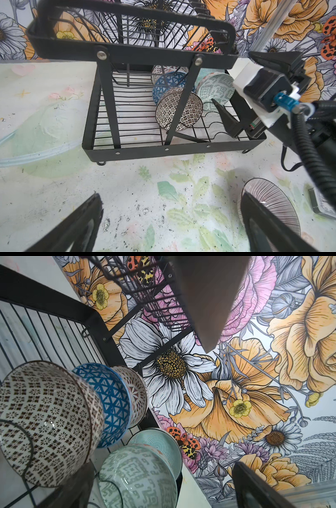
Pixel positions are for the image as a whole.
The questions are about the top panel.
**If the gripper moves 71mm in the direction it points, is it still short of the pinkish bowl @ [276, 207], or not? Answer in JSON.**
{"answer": true}

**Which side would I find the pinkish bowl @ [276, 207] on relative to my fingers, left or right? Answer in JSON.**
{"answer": "right"}

